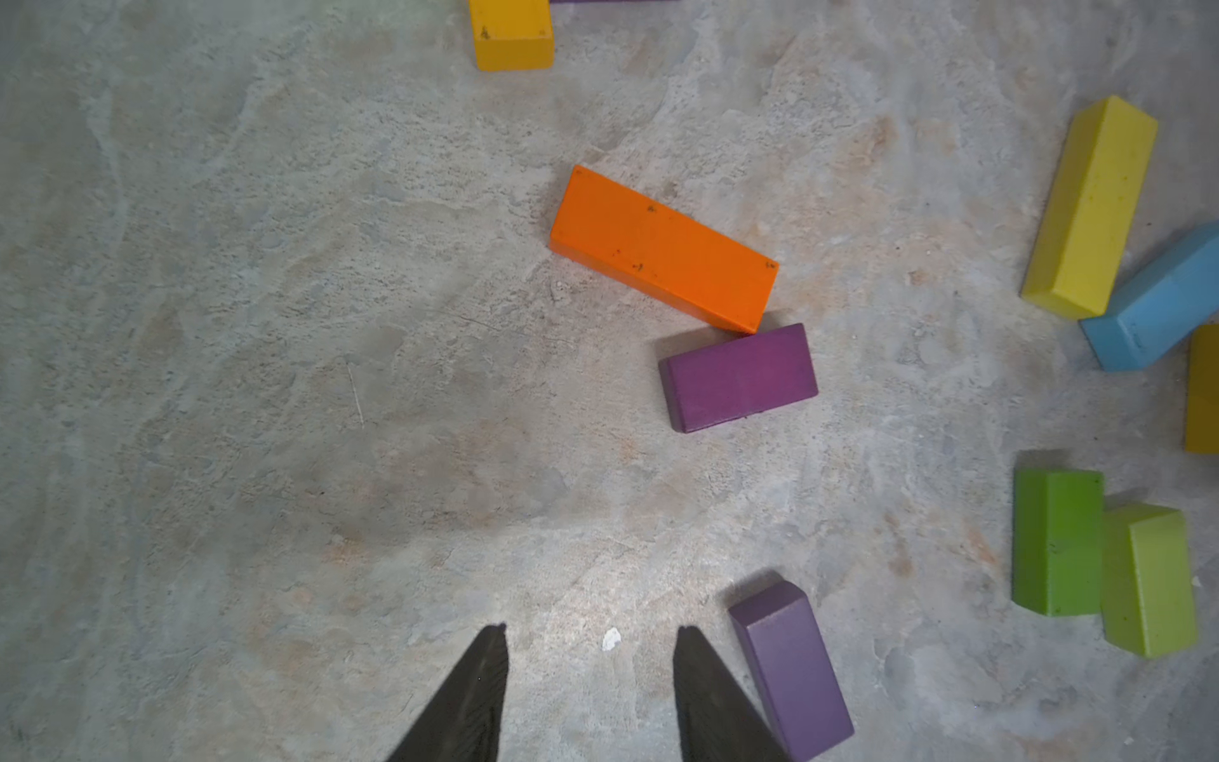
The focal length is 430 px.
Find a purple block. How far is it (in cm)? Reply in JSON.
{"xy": [772, 620], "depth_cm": 16.8}
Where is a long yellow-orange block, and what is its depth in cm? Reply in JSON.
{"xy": [616, 231], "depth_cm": 15.9}
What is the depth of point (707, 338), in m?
0.177
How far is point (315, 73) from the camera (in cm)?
15.7
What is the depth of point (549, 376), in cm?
16.9
